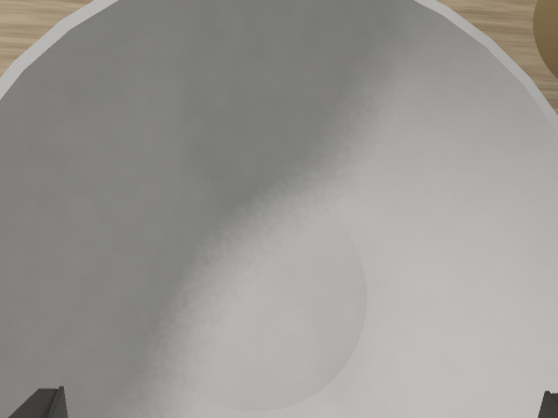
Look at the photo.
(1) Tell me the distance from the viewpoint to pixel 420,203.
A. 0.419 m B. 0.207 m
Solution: B
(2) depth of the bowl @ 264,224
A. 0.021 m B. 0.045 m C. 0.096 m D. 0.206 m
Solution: D
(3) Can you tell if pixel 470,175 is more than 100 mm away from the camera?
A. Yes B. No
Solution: A
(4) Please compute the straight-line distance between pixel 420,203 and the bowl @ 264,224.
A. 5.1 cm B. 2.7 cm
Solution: A
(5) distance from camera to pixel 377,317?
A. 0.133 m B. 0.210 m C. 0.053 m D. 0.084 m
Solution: B
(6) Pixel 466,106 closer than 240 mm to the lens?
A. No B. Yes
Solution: B
